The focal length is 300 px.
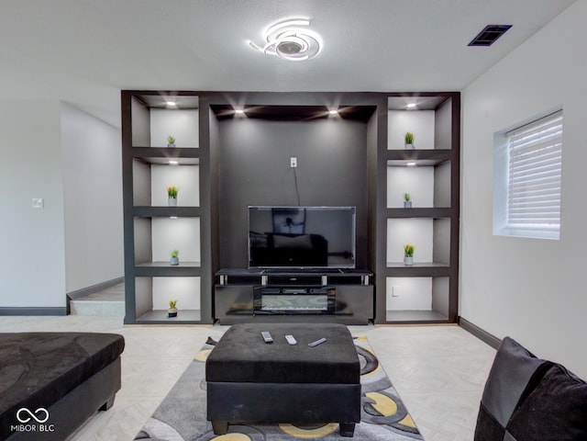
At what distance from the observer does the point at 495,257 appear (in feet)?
9.42

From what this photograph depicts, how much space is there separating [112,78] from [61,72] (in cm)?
46

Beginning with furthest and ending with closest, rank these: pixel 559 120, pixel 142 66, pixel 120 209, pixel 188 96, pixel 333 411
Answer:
pixel 120 209
pixel 188 96
pixel 142 66
pixel 559 120
pixel 333 411

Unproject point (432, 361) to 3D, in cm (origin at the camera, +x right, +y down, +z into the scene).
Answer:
(121, 122, 259)

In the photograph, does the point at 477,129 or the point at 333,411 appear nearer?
the point at 333,411

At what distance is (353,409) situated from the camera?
162cm

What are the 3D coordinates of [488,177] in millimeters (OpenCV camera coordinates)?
(1938, -424, 2971)

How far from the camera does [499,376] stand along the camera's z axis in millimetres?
1046

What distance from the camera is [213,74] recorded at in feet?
9.87

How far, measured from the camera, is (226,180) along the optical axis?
3.85m

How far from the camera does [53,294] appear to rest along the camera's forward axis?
3.79 metres

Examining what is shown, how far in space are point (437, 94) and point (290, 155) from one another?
184 cm

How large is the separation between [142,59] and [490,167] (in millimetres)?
3448

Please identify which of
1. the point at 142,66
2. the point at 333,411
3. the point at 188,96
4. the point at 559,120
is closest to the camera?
the point at 333,411

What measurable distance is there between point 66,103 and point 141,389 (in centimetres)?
367

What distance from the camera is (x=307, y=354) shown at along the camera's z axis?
1689 millimetres

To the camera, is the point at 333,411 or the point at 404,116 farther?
the point at 404,116

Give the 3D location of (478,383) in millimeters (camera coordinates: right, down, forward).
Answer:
(1387, 1222, 2242)

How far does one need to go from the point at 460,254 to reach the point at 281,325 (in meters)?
2.41

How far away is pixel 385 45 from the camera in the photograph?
8.21ft

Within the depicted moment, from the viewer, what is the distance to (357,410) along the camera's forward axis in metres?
1.62

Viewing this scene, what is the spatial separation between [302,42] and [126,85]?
2.11m

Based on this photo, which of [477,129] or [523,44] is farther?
[477,129]
